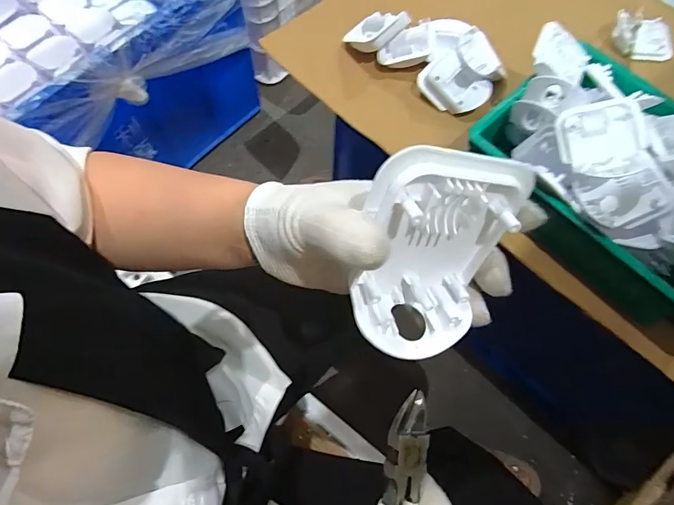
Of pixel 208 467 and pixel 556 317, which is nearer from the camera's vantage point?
pixel 208 467

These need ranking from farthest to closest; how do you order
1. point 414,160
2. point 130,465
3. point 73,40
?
1. point 73,40
2. point 130,465
3. point 414,160

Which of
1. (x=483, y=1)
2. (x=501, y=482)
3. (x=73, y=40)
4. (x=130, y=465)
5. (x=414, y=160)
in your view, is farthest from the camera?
(x=73, y=40)

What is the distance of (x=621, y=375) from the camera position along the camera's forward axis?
67.7 centimetres

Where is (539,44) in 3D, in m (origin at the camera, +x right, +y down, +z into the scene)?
(0.282, -0.289, 0.576)

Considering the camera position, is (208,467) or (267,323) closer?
(208,467)

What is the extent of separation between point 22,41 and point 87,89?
0.41 meters

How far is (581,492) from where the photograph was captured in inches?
29.21

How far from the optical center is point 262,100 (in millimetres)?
1205

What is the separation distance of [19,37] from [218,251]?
3.318 ft

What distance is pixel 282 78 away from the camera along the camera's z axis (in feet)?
3.86

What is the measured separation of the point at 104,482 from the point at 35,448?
4.0cm

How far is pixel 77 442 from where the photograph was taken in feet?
0.68

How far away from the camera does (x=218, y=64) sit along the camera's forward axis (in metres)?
0.94

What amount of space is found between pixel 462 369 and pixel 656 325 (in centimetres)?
41.0

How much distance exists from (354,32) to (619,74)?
1.291 ft

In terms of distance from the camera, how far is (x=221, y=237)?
0.28 metres

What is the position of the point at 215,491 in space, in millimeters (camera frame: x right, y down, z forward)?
(-74, 146, 248)

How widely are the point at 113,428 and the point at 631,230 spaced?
1.813 ft

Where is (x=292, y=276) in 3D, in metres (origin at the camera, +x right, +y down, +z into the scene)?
(-0.028, 0.016, 0.261)

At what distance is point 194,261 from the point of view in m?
0.31

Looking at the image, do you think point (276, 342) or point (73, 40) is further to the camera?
point (73, 40)

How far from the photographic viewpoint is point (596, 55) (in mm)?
569
